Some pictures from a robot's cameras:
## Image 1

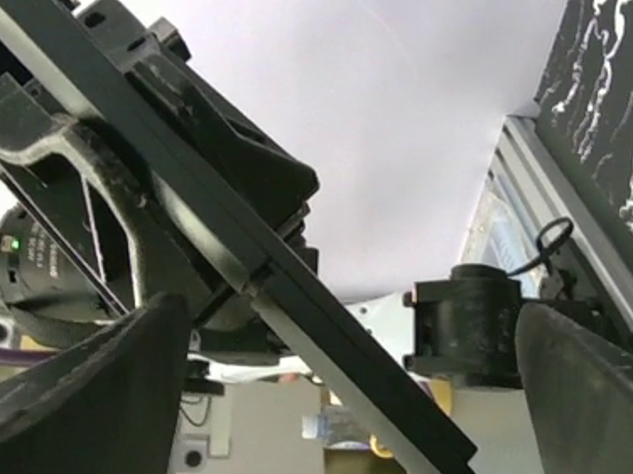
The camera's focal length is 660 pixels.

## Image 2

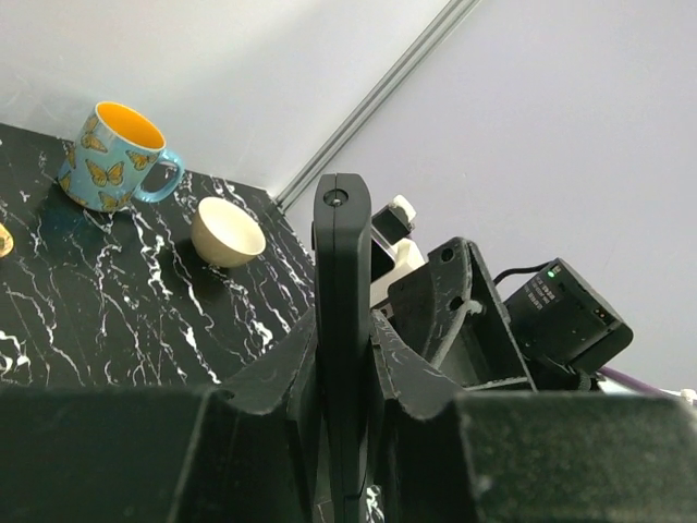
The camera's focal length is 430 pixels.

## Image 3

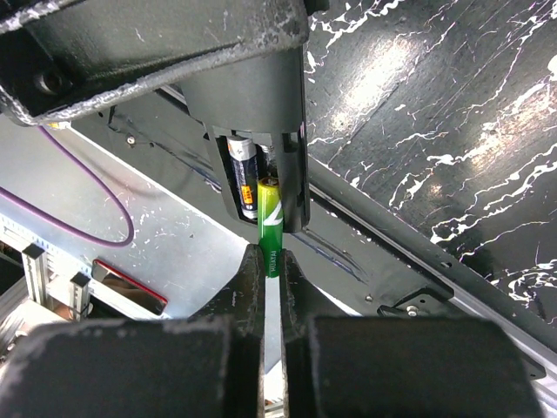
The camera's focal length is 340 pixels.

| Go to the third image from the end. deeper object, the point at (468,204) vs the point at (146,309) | the point at (468,204) |
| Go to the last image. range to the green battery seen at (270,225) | 13 cm |
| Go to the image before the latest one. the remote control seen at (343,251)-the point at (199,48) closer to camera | the remote control seen at (343,251) |
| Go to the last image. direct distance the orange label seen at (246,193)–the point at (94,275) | 66 cm |
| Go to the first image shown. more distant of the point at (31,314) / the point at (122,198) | the point at (31,314) |
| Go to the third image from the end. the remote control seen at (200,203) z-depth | 13 cm |
